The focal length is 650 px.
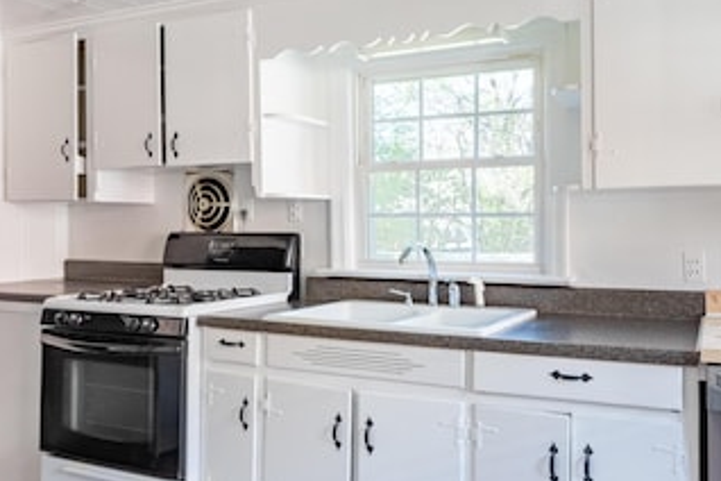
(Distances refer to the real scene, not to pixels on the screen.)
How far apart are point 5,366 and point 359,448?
1.95 meters

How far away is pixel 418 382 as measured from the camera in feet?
7.16

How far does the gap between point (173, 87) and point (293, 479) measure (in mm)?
1882

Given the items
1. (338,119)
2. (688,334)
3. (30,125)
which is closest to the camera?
(688,334)

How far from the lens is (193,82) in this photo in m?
3.18

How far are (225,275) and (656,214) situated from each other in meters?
2.04

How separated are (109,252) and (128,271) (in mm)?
191

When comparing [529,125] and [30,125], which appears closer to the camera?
[529,125]

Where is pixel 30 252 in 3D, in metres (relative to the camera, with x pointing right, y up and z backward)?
(-1.82, -0.06, -4.13)

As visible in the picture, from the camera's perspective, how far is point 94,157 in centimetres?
359

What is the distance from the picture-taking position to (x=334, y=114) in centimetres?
321

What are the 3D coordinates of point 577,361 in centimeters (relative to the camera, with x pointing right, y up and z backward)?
(66, -37, -189)

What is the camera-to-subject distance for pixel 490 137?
281 centimetres

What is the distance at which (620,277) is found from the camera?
7.91 ft

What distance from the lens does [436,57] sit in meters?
2.89

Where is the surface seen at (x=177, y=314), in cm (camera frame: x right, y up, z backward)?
(-67, -28, -270)

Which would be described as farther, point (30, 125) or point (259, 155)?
point (30, 125)

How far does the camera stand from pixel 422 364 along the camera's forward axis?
2.17 metres

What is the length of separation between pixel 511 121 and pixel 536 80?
207 mm

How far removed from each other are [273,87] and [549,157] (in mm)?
1282

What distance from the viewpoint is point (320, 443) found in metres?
2.39

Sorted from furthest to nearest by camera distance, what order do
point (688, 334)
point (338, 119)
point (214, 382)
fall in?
1. point (338, 119)
2. point (214, 382)
3. point (688, 334)

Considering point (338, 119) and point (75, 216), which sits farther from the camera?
point (75, 216)
